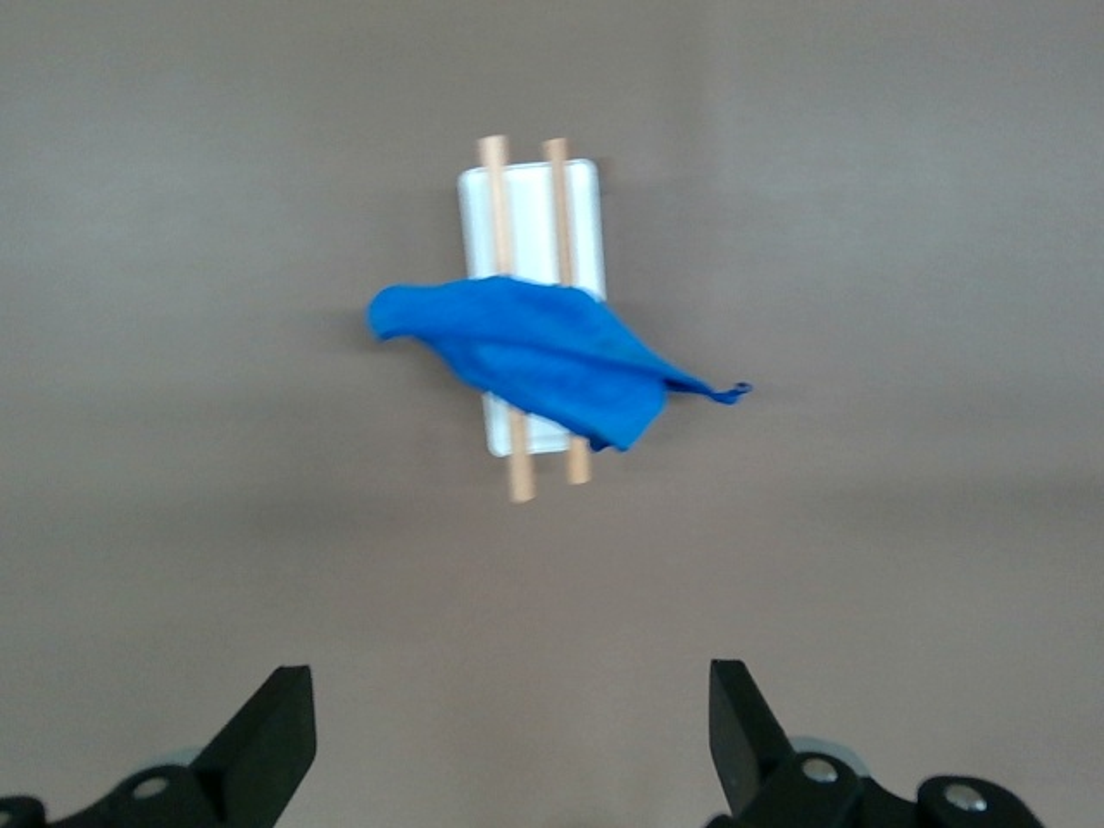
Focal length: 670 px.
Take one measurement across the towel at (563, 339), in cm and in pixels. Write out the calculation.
True size ≈ 9.1 cm
Endpoints: (527, 410), (587, 294)
Size in pixels = √((587 - 527)² + (410 - 294)²) = 131 px
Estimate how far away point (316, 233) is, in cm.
55.1
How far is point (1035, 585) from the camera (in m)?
0.62
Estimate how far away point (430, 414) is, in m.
0.58
